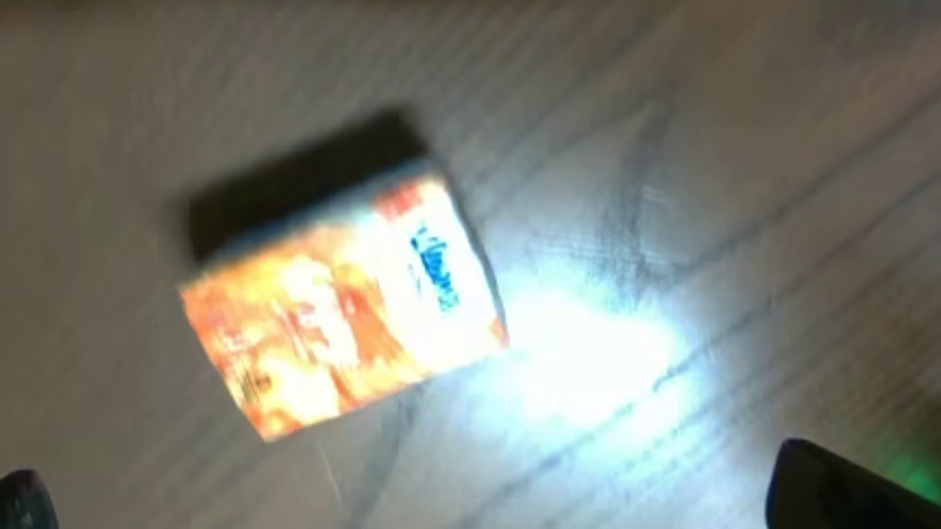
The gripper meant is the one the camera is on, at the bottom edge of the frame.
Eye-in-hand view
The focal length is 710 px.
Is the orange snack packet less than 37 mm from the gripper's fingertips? Nope
